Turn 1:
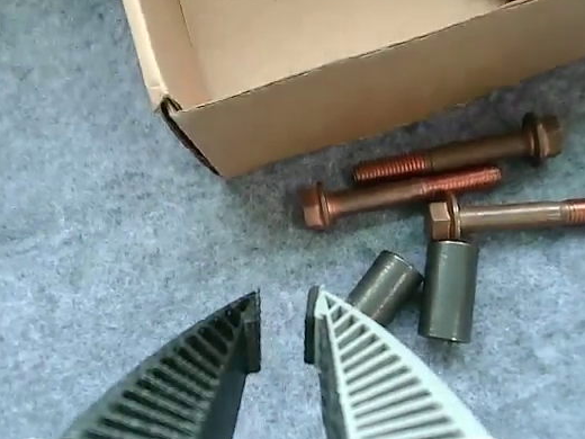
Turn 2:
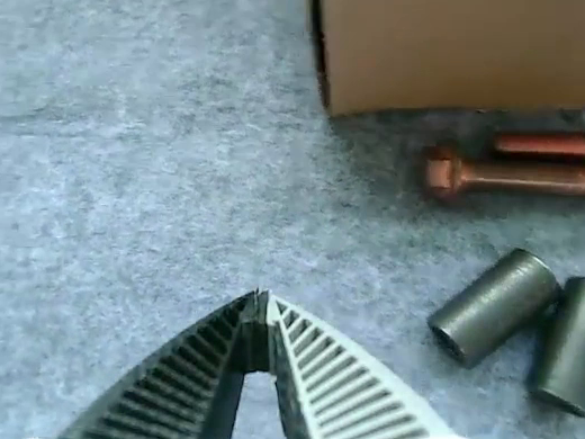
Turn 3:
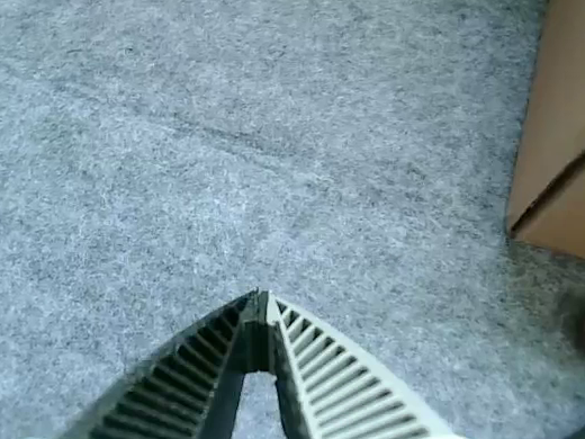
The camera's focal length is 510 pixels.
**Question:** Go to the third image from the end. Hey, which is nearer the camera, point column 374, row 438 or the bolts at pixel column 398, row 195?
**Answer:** Point column 374, row 438 is nearer.

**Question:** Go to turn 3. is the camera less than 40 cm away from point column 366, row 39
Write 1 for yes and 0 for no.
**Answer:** 1

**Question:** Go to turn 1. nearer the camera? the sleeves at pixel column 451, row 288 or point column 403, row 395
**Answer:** Point column 403, row 395, it seems.

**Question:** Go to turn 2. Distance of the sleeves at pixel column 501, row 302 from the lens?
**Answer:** The camera is 13.6 cm from the sleeves at pixel column 501, row 302.

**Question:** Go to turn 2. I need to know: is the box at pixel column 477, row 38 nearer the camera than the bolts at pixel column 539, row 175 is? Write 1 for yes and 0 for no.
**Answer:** 1

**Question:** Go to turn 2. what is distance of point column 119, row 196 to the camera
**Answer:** Roughly 17.2 cm.

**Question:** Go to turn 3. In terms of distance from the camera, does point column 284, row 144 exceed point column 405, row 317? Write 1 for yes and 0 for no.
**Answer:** 1

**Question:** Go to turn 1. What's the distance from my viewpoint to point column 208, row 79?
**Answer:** 22.2 cm, roughly.

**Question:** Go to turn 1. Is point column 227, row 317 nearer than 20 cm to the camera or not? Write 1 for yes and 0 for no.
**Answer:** 1

